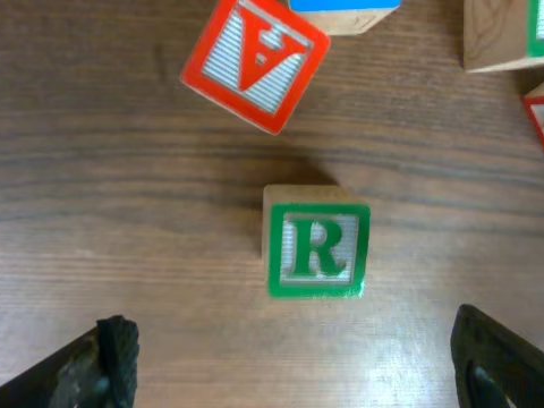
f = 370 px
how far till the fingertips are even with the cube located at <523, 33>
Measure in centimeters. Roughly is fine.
5 cm more.
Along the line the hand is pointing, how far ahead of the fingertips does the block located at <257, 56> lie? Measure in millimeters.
The block located at <257, 56> is 37 mm ahead.
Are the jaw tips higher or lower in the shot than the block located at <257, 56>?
The jaw tips are lower in the shot.
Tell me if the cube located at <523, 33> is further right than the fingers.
yes
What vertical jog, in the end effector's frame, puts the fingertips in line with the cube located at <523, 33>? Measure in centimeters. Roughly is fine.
Go 7 cm up.
